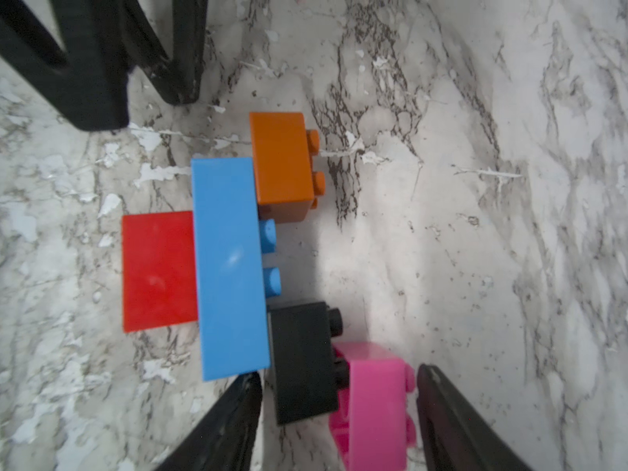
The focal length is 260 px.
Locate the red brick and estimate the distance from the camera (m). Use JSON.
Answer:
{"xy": [157, 269], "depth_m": 0.080}

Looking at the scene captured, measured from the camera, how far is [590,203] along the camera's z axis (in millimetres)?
153

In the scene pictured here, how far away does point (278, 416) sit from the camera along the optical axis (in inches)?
3.11

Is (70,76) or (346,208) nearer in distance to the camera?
(70,76)

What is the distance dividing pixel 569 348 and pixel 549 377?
0.068 feet

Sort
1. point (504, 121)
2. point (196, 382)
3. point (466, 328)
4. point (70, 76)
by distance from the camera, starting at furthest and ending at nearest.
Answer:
point (504, 121) → point (466, 328) → point (196, 382) → point (70, 76)

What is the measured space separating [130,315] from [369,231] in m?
0.094

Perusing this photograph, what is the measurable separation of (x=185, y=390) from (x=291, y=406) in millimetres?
48

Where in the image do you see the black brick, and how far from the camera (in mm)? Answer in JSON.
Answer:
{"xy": [302, 358], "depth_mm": 82}

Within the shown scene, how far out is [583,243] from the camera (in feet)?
0.481

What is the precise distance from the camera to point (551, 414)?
12.5 cm

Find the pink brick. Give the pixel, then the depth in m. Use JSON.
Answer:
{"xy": [375, 400], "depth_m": 0.079}

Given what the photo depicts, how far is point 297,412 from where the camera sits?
8.0 cm

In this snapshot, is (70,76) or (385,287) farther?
(385,287)

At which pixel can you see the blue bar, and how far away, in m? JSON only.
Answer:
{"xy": [227, 265], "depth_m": 0.082}

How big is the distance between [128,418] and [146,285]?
0.180 feet

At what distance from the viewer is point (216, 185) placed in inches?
3.39

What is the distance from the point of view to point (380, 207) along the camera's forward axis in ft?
0.423

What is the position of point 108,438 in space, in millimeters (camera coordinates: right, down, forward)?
(-71, 66, 98)

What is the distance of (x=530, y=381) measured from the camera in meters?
0.126

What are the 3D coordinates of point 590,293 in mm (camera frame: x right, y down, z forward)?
(161, 31, 141)
